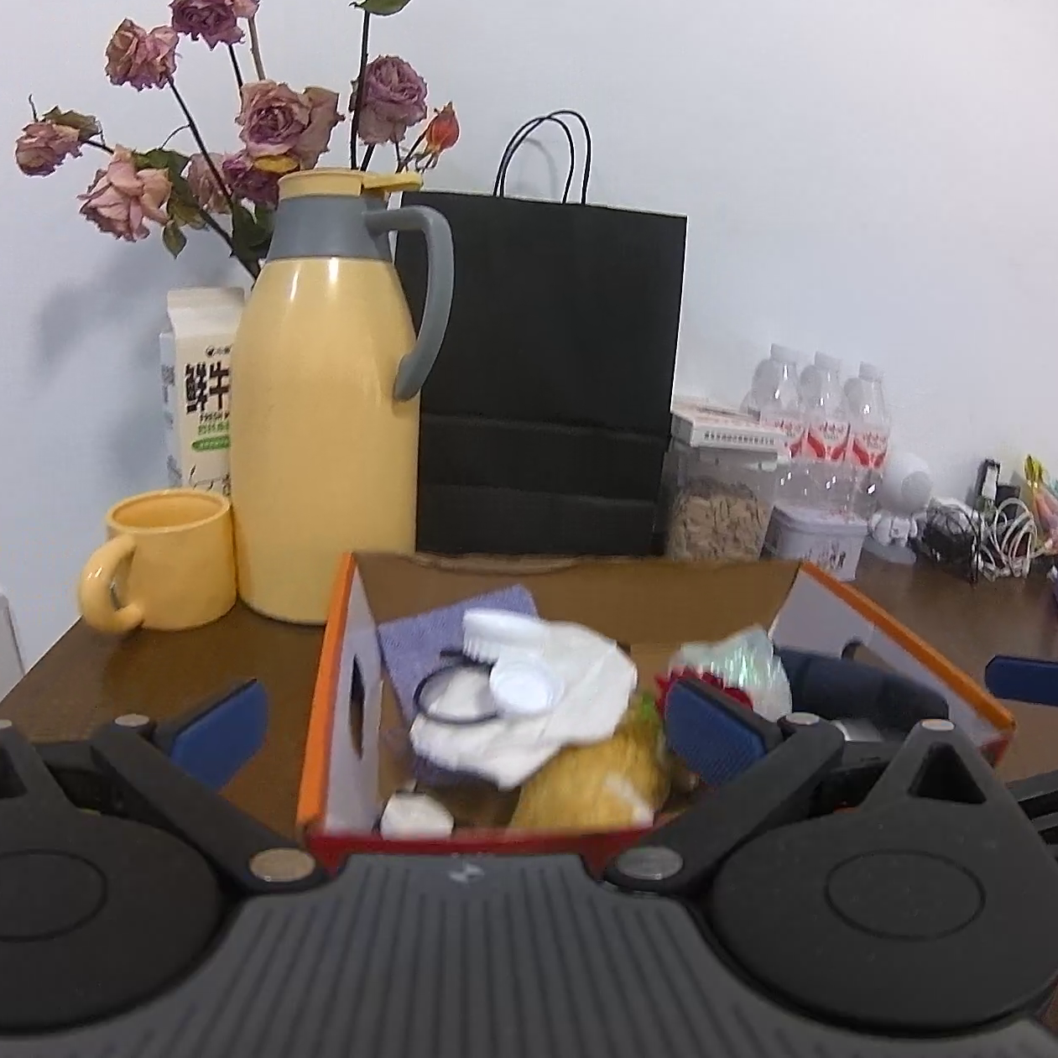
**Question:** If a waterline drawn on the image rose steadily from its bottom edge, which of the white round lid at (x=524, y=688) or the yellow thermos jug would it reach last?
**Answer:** the yellow thermos jug

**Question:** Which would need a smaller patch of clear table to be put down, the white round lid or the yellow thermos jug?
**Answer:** the white round lid

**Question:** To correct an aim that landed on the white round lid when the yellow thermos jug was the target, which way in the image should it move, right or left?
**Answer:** left

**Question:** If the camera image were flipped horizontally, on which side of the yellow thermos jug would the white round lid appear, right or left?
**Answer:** left

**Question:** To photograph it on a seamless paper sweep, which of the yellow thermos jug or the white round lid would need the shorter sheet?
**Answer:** the white round lid

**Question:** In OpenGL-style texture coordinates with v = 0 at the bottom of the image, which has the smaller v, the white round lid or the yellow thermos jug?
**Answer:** the white round lid

